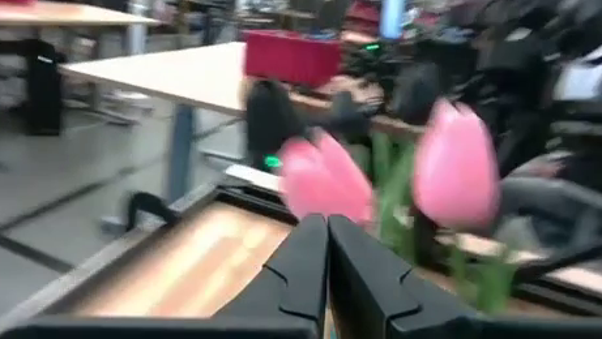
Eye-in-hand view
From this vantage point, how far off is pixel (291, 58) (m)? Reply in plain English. The distance from the camera to pixel (291, 58) is 1.99 m.
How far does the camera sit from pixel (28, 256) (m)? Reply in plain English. Pixel (28, 256) is at a depth of 1.81 m.
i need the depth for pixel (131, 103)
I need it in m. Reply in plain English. Measured from the camera, pixel (131, 103) is 3.88 m away.
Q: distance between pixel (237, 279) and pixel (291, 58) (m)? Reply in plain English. Measured point to point, pixel (237, 279) and pixel (291, 58) are 1.57 m apart.
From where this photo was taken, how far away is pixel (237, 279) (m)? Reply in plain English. The distance from the camera to pixel (237, 279) is 0.57 m.
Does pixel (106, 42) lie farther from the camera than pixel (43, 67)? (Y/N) Y
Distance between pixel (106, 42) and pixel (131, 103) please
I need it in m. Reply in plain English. A straight line from pixel (106, 42) to pixel (131, 103) would be 0.59 m long.
